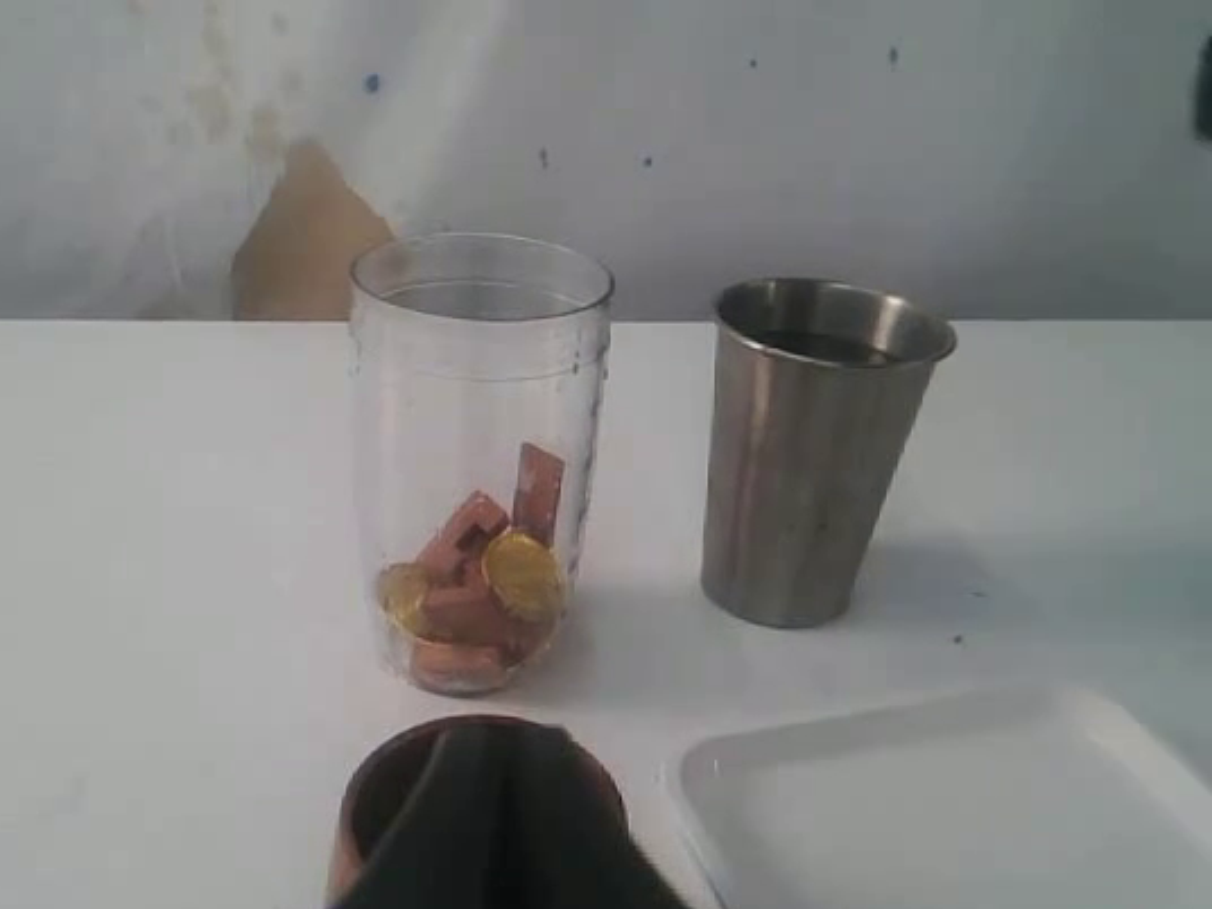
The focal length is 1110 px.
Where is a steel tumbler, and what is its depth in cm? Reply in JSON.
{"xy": [817, 453], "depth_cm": 41.2}
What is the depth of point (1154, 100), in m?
0.754
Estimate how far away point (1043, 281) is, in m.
0.822
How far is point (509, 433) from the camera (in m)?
0.351
